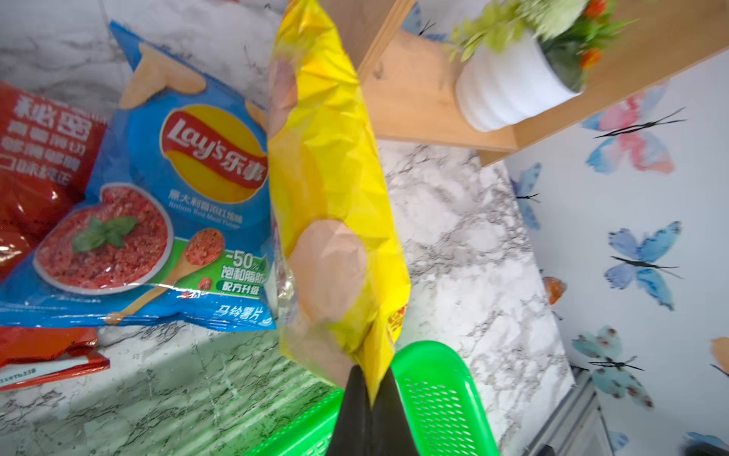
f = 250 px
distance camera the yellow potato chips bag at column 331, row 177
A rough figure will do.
0.10m or so.

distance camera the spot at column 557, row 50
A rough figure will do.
0.29m or so.

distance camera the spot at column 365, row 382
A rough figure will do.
0.08m or so.

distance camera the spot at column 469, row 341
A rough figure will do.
0.40m or so.

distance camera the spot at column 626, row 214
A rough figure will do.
0.46m or so.

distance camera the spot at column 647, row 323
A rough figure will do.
0.47m or so.

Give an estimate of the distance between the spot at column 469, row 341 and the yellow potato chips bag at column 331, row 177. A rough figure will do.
0.40m or so.

